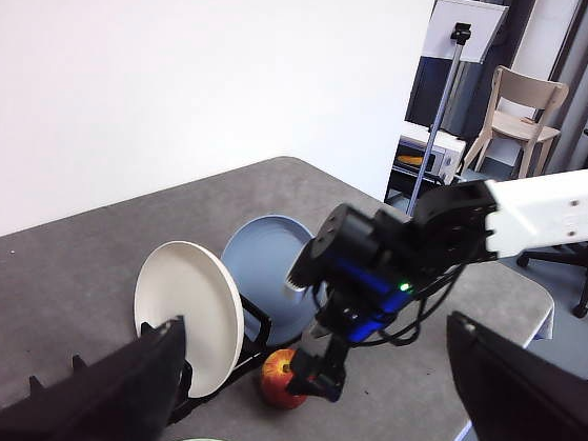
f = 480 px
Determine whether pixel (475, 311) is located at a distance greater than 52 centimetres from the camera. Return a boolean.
true
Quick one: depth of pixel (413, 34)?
around 151.3 centimetres
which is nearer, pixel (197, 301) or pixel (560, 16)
pixel (197, 301)
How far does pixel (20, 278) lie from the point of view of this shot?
around 78.8 centimetres
